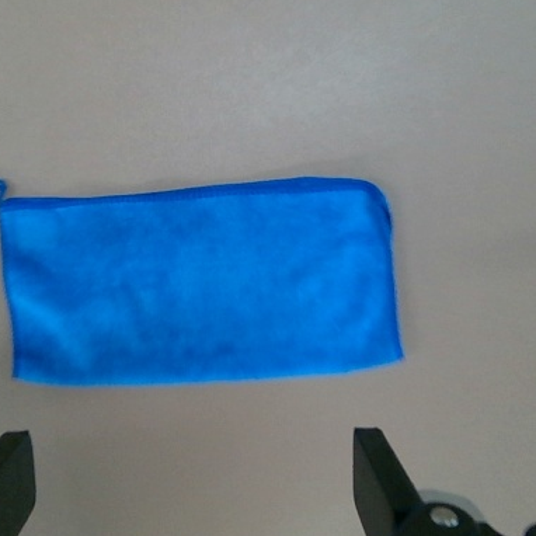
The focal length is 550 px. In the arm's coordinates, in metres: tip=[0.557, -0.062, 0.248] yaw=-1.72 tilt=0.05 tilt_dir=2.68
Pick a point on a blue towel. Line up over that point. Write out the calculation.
Blue towel: at (199, 284)
Going straight down, the gripper lands at: (216, 269)
Gap right in the image ≈ -0.013 m
Gap up in the image ≈ -0.011 m
Image right, in the arm's axes = (cos(yaw), sin(yaw)) = (cos(-1.72), sin(-1.72)) = (-0.149, -0.989)
Image up, in the arm's axes = (-sin(yaw), cos(yaw)) = (0.989, -0.149)
Move = gap right × image right + gap up × image up = -0.013 × (-0.149, -0.989) + (-0.011) × (0.989, -0.149) = (-0.009, 0.014) m
Goal = tip + move = (0.557, -0.062) + (-0.009, 0.014) = (0.548, -0.048) m
Length of the move = √((-0.009)² + 0.014²) = 0.017 m
Lined up to begin with (within 0.02 m)? 0.017 < 0.02, so yes
